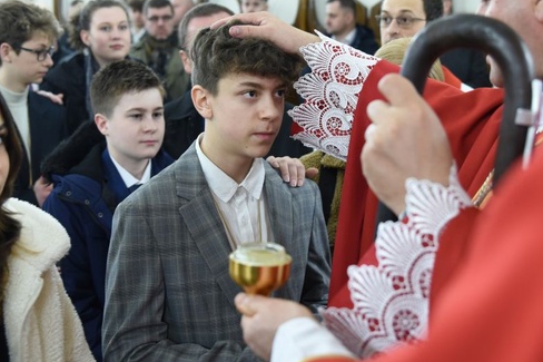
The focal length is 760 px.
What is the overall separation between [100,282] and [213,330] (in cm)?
86

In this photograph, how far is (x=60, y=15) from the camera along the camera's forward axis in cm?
1158

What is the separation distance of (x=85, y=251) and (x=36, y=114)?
4.65 ft

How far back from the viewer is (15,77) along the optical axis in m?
3.75

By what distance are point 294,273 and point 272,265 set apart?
3.09 ft

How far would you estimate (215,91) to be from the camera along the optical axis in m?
2.06

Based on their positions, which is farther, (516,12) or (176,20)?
(176,20)

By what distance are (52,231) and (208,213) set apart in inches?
15.2

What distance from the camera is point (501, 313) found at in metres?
0.89

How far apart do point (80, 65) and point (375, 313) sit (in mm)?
3947

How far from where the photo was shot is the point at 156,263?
1.87m

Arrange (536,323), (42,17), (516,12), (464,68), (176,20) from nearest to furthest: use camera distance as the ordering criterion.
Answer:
1. (536,323)
2. (516,12)
3. (42,17)
4. (464,68)
5. (176,20)

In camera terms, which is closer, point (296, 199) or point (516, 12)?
point (516, 12)

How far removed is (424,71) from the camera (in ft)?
4.03

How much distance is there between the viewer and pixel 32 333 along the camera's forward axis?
1.75 meters

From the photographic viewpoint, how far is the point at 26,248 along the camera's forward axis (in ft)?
5.90

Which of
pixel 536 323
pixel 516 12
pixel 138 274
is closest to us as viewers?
pixel 536 323

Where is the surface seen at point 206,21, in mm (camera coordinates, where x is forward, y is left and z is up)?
(4225, 366, 896)

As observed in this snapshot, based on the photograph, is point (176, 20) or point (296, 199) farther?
point (176, 20)

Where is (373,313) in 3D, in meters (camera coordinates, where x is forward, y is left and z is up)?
(1.26, -0.17, -0.22)

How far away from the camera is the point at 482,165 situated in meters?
1.73

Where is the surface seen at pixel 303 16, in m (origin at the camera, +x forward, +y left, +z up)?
(8.32, -0.35, 1.83)

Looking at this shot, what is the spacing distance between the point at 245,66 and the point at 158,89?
1.14 m
